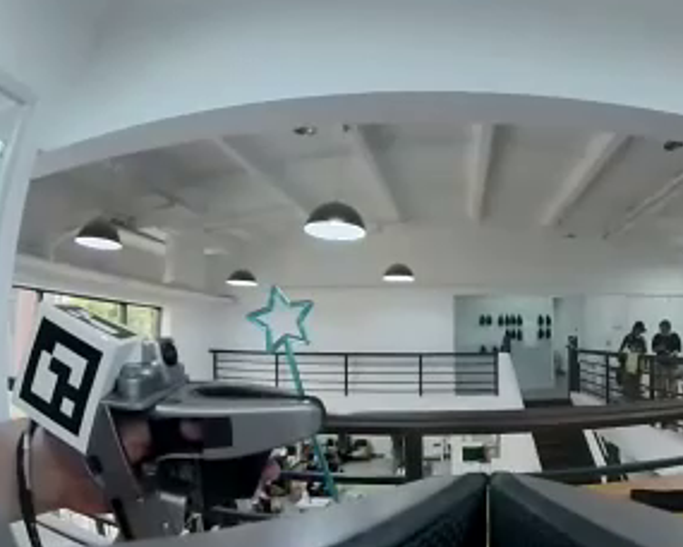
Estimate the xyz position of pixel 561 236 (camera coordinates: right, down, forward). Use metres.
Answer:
(3.660, -0.714, 5.375)

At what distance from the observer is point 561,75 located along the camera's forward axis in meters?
1.07

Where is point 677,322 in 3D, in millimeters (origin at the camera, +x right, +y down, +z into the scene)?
(5515, 779, 4269)

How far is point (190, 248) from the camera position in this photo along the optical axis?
194.43 inches

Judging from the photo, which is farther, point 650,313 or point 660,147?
point 650,313

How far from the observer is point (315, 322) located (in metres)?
6.73

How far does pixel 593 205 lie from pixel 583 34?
174.23 inches

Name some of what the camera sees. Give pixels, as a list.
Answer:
- star [281,325]

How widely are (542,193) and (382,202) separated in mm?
2436

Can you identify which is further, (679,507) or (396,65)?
(396,65)

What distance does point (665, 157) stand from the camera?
2.88 metres

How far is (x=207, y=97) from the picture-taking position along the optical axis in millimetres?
1491

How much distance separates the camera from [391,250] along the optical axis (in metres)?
6.35

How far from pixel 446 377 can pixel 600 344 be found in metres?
2.74

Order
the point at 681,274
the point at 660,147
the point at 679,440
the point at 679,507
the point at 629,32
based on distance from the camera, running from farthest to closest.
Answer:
the point at 681,274
the point at 660,147
the point at 679,440
the point at 629,32
the point at 679,507

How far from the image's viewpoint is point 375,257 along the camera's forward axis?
21.075 ft

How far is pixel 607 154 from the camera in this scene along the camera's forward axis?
308.9 centimetres

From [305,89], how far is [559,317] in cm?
588.6
